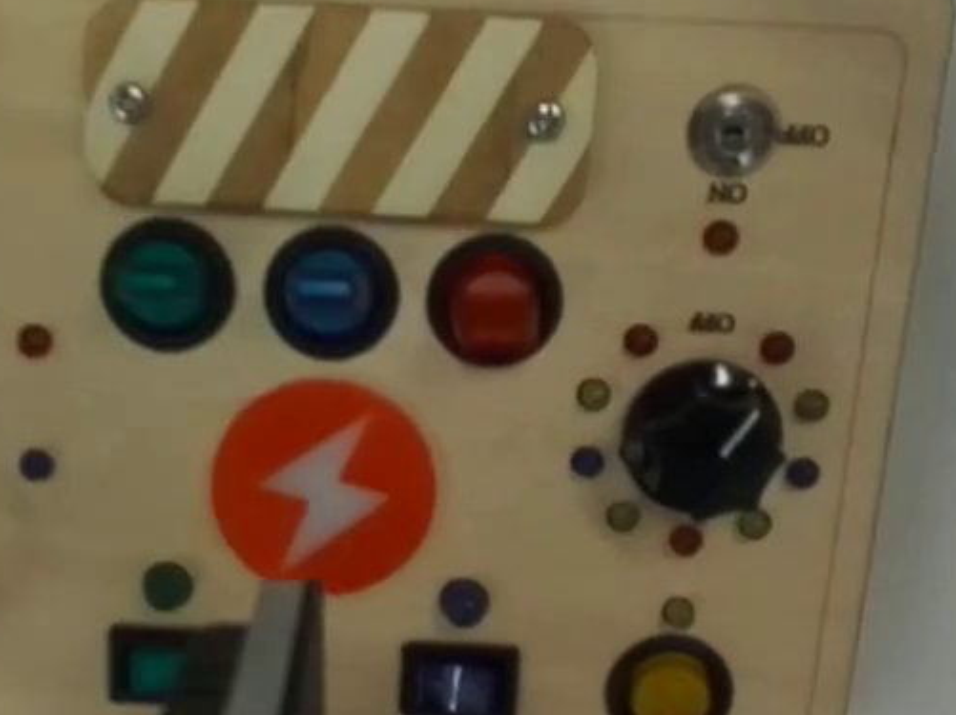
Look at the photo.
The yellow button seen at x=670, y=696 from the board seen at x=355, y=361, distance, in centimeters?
approx 8.0 centimeters
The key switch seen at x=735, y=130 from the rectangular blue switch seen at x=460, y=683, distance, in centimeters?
approx 10.5 centimeters
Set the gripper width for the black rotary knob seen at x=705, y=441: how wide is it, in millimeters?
I'd say 26 millimeters.
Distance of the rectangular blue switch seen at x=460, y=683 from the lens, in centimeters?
Close to 24.9 centimeters.
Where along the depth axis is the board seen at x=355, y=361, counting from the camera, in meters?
Roughly 0.238 meters from the viewpoint.
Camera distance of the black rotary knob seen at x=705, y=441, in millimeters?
I'd say 222 millimeters.
